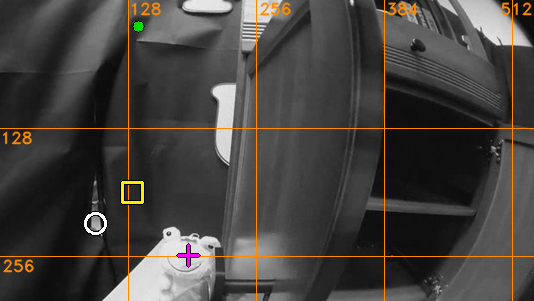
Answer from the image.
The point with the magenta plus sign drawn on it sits 0.43 meters from the camera.
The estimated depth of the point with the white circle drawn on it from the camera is 0.56 meters.
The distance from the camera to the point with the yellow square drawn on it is 0.62 meters.
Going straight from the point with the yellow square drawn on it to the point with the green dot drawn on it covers 0.60 meters.
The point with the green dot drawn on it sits 0.57 meters from the camera.
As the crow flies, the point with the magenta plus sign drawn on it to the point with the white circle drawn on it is 0.39 meters.
